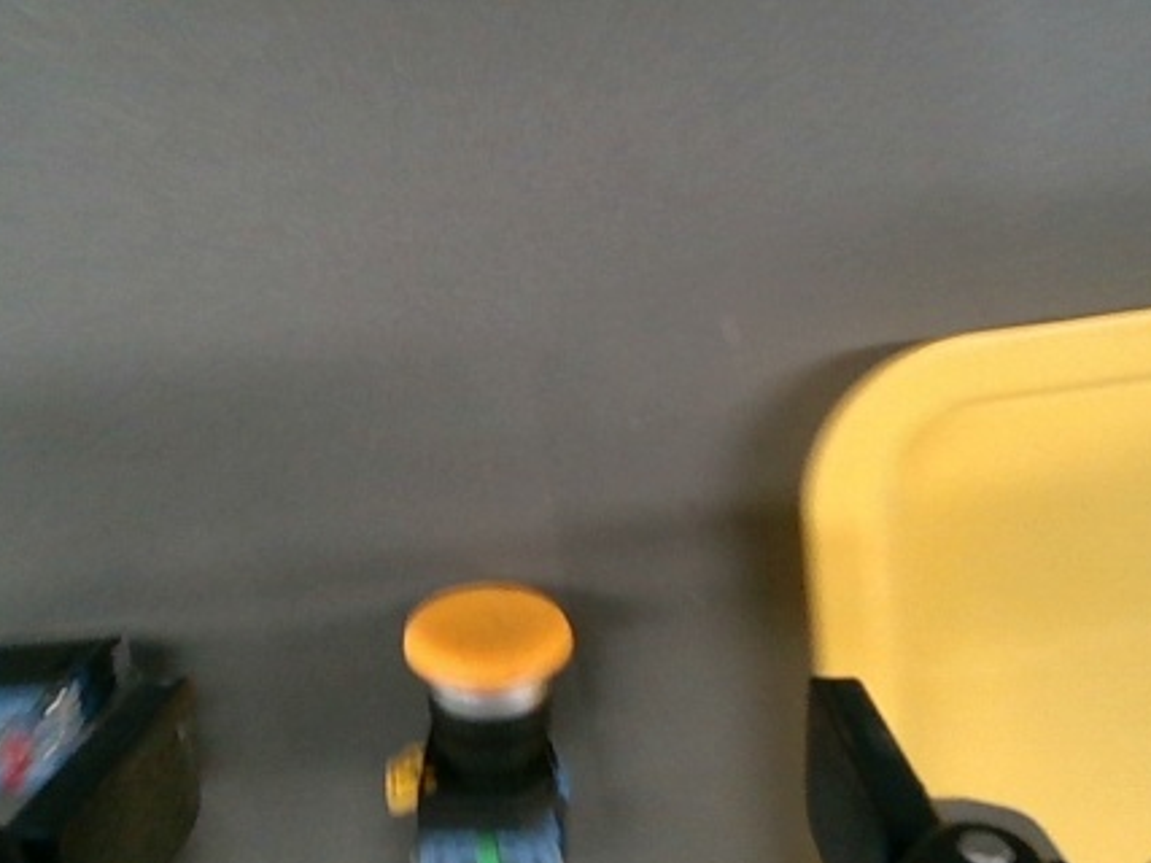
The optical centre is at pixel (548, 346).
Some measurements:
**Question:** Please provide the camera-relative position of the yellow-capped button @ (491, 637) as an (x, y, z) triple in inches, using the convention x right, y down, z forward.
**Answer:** (-0.5, 2.6, 9.3)

